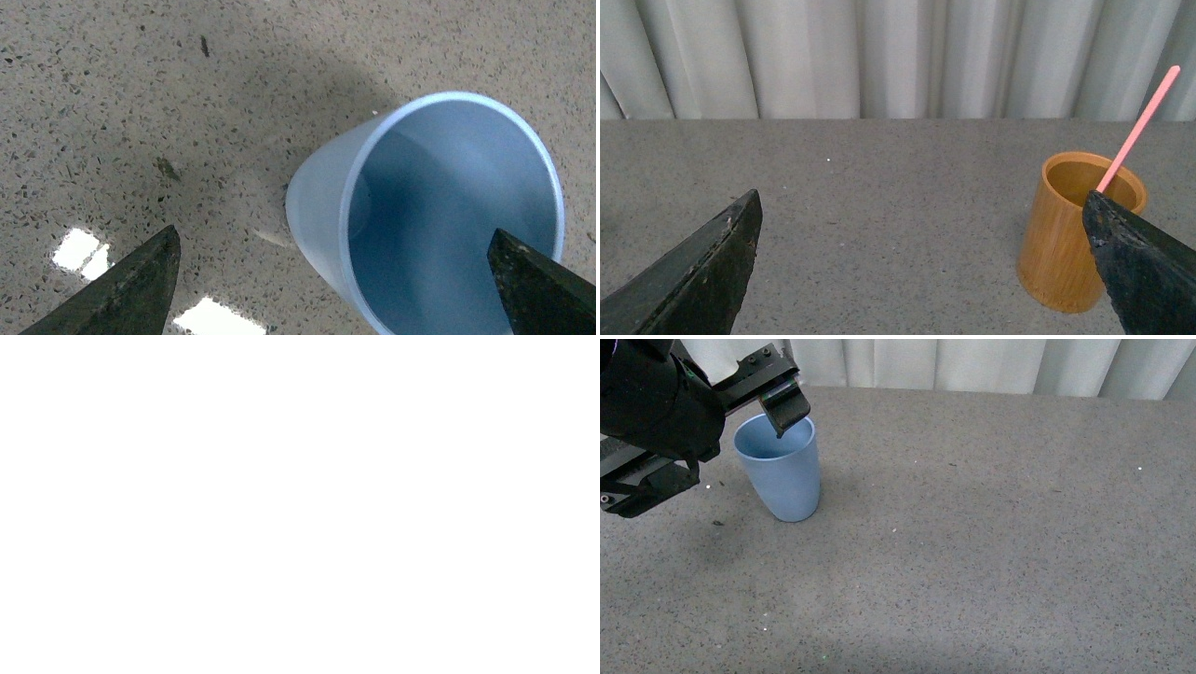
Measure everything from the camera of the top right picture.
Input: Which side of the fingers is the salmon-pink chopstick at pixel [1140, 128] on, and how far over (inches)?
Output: 8.3 inches to the right
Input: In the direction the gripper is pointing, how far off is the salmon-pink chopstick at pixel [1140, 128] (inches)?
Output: roughly 8.0 inches
